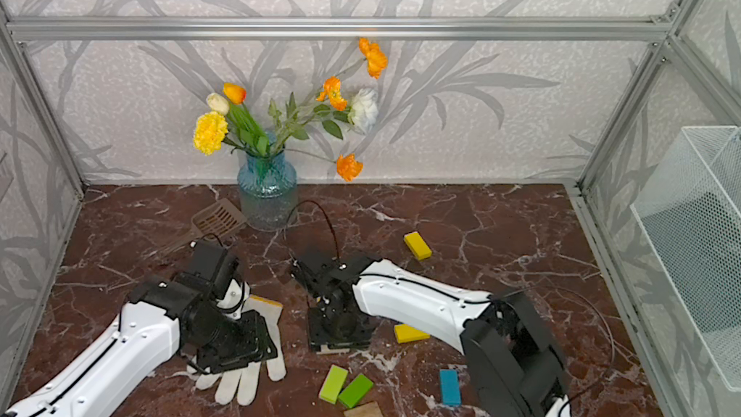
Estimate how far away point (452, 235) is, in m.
1.143
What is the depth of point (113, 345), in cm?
52.5
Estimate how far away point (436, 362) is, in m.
0.953
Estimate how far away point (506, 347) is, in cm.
60.9
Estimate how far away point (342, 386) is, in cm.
91.5
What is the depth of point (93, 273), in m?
1.083
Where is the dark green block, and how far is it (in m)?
(354, 393), 0.907 m
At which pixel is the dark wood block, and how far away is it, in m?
(367, 414), 0.882 m
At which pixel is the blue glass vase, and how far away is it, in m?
(275, 214), 1.168 m
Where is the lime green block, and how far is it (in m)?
(336, 377), 0.925 m
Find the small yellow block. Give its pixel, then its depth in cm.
(413, 238), 112.7 cm
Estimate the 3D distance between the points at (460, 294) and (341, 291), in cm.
16.7
